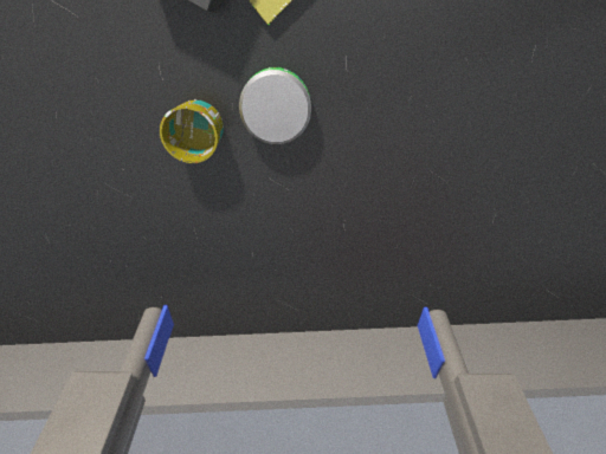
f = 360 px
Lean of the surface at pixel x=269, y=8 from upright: 90 degrees
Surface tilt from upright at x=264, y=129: 90 degrees
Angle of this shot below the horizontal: 61 degrees
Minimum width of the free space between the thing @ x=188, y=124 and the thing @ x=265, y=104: 2.9 cm
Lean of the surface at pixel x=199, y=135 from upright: 90 degrees
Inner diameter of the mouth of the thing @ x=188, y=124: 6.1 cm
